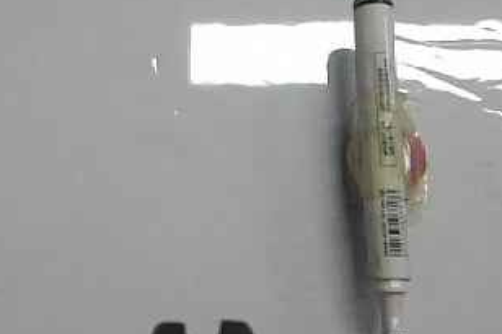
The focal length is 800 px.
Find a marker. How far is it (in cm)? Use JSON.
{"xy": [380, 139], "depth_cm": 29.7}
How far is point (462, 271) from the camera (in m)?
0.305
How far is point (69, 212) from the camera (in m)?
0.299
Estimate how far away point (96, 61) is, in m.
0.323
